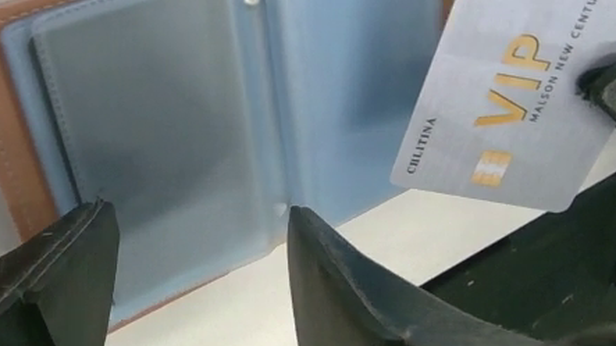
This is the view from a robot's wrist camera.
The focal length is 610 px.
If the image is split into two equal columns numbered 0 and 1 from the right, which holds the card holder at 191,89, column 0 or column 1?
column 1
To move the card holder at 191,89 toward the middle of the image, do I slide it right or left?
right
